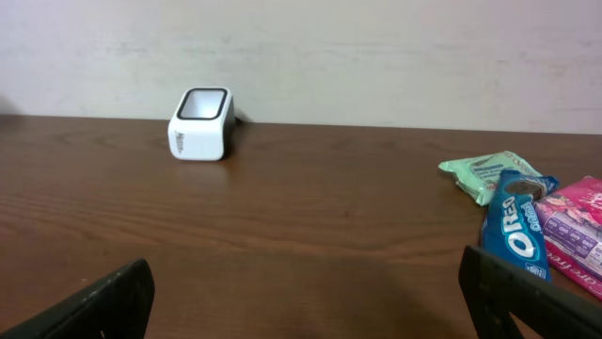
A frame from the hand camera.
Compared with the jaws, the mint-green soft pack at <475, 170> is off to the right.
Along the tool axis, the mint-green soft pack at <475, 170> sits beyond the tool tip by 30 centimetres.
From the fingertips, the distance to the blue Oreo pack at <511, 234> comes to 30 centimetres.
